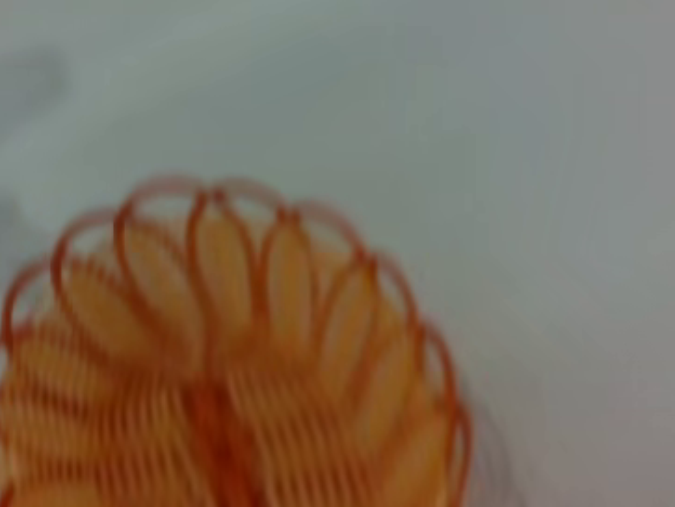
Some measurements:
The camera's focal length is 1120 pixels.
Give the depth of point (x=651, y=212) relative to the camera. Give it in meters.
Close to 0.435 m.
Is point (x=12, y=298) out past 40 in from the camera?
no
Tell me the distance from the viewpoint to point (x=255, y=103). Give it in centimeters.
About 49.9 cm from the camera.
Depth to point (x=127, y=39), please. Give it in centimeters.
53.9 cm, roughly.
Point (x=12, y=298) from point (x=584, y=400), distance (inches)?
~8.1 in
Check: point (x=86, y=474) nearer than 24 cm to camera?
no
